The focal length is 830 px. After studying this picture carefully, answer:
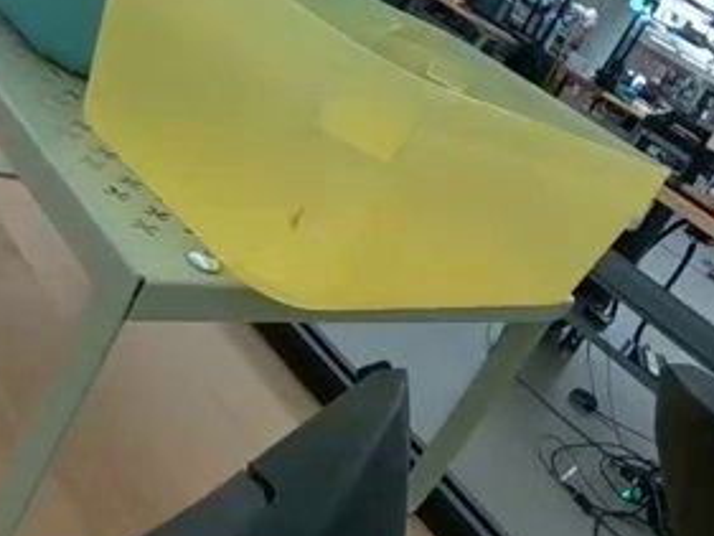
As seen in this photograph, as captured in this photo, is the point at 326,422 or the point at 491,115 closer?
the point at 326,422

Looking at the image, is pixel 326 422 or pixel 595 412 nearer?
pixel 326 422

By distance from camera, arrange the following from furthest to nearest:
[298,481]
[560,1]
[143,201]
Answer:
[560,1] → [143,201] → [298,481]

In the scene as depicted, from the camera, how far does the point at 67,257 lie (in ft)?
1.44

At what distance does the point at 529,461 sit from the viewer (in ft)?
7.74

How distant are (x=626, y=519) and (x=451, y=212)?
239.0 centimetres

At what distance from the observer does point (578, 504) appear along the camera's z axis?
2276mm

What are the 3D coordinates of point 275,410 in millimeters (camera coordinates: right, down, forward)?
(-41, 75, 441)

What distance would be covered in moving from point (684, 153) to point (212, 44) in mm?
2965

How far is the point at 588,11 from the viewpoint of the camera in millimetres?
3997

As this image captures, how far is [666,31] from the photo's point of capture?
12.414ft

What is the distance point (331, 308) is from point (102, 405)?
18.6cm

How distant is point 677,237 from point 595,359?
2.142 feet

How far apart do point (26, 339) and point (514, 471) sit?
2047 millimetres

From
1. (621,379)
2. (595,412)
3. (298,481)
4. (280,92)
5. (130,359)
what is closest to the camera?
(298,481)

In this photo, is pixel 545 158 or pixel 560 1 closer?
pixel 545 158

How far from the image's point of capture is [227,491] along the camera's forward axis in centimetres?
7.2

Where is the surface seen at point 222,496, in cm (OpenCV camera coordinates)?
(-1.1, 1.9, 7.1)

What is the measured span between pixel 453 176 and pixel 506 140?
0.059ft

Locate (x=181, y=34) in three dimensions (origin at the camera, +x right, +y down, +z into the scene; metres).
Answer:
(-0.044, -0.059, 0.213)

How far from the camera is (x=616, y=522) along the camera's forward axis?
2.30 metres

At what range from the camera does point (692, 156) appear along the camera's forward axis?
276.5 centimetres

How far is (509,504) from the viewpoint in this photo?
2103 mm
